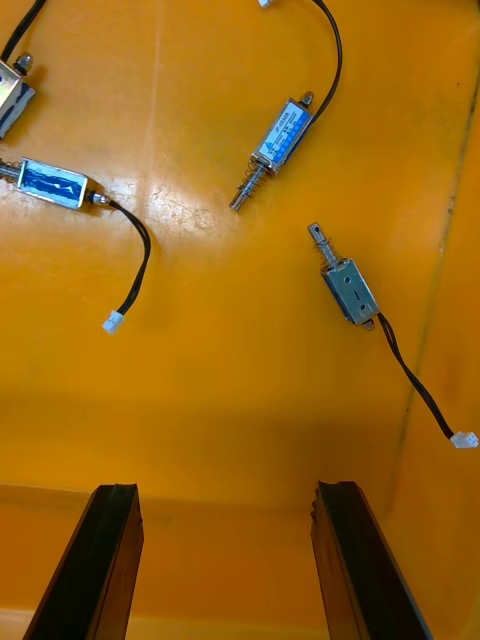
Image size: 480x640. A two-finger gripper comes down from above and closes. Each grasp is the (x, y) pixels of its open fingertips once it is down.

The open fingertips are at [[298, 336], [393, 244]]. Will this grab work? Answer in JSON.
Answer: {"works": true}

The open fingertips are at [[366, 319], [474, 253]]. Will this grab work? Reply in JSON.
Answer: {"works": false, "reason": "finger_hits_object"}

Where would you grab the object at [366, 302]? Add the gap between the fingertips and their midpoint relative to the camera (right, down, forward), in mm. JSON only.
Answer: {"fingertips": [[302, 290], [366, 251]], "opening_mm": 37, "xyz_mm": [51, -19, 193]}

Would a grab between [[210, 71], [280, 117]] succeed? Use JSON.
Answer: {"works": false, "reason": "finger_hits_object"}

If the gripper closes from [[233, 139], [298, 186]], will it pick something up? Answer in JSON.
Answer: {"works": true}

